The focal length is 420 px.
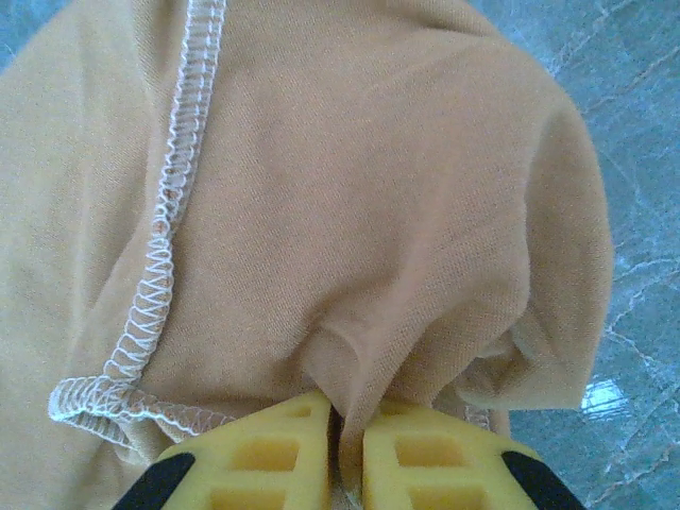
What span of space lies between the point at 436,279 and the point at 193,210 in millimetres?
58

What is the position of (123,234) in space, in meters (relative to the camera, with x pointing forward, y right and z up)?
(0.111, -0.059, 0.005)

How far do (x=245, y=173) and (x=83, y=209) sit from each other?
0.05 m

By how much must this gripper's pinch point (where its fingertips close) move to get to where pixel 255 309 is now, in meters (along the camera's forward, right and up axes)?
(0.000, -0.020, 0.022)

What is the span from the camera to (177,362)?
0.317 feet

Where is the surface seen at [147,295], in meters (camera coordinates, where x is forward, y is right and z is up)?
(0.097, -0.046, -0.010)

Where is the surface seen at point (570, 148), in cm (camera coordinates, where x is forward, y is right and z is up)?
(8.8, 4.8, 2.2)

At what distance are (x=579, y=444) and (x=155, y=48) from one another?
15.7cm

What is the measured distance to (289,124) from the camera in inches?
3.79

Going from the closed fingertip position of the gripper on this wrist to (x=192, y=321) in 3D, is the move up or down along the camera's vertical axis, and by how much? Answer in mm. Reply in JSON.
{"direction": "up", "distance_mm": 19}

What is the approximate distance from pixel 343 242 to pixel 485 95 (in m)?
0.04

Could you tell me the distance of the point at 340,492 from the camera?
7.9cm

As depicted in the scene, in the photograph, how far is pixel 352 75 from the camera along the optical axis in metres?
0.10

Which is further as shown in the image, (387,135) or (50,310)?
(50,310)

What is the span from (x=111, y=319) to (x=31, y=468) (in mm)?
67

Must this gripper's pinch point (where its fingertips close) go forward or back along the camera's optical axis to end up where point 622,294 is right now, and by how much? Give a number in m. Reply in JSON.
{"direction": "forward", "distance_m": 0.019}

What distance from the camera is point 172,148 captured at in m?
0.10

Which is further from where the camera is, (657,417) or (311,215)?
(657,417)

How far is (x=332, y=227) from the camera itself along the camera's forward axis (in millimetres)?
92

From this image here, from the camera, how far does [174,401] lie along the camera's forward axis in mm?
97

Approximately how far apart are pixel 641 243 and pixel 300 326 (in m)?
0.09

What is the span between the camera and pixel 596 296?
0.302 ft

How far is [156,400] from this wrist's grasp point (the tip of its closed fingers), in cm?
4.4

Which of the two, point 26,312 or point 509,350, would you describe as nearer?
point 509,350

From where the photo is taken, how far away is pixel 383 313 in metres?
0.08
